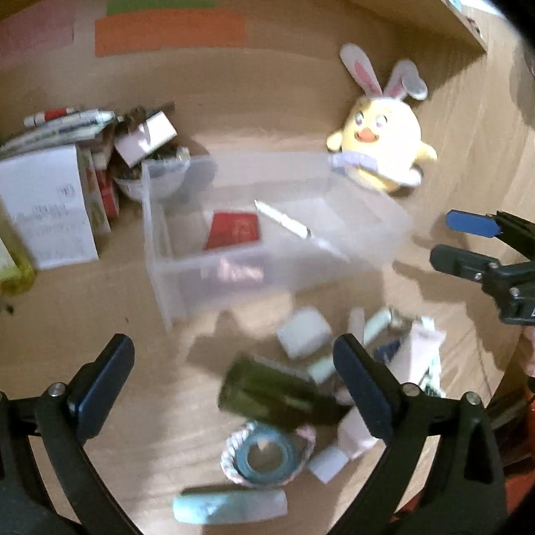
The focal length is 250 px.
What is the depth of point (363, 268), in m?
0.26
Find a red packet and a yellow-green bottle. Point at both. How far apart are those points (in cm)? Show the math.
Red packet: pixel (230, 227), depth ≈ 28.7 cm
Yellow-green bottle: pixel (20, 275), depth ≈ 20.5 cm
Offset across the image ≈ 23.8 cm
Depth offset = 28.7 − 20.5 = 8.2 cm
Distance = √(offset across the image² + depth offset²) = √(23.8² + 8.2²) = 25.2 cm
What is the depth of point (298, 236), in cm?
29.5
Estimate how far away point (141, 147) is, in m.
0.27
